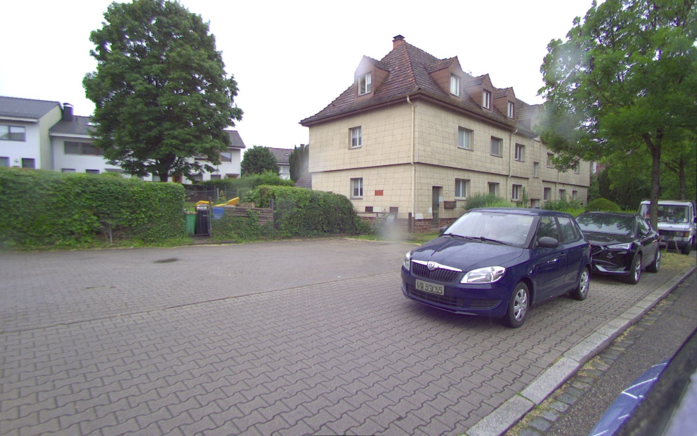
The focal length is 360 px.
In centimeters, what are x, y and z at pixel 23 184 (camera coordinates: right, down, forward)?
(-844, -74, 948)

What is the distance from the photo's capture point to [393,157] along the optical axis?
1740 cm

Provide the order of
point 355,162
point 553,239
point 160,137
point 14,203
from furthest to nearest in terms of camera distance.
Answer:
point 160,137, point 355,162, point 14,203, point 553,239

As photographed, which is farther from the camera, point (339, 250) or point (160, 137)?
point (160, 137)

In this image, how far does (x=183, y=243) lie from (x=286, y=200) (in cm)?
470

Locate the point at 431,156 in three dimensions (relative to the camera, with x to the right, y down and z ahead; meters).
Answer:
(4.13, -2.60, 17.01)

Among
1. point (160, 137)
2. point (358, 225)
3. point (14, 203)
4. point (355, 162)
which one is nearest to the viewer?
point (14, 203)

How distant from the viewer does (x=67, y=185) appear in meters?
10.2

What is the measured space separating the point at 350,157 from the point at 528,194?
46.1ft

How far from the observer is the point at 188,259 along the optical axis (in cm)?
866

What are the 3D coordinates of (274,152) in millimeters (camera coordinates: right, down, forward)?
(-11277, -9653, 58573)

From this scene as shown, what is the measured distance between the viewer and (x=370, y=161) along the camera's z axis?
18522 millimetres

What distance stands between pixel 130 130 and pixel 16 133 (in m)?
16.8

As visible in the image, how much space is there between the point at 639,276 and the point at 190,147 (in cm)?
2783

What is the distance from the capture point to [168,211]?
1182cm

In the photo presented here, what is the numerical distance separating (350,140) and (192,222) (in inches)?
385

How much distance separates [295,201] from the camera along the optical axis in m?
15.3

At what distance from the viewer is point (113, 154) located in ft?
85.1

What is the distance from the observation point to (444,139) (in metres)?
17.8

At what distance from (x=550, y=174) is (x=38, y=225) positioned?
100ft

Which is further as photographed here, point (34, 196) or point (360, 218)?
point (360, 218)

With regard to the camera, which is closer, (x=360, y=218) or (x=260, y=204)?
(x=260, y=204)

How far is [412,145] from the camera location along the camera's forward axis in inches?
651
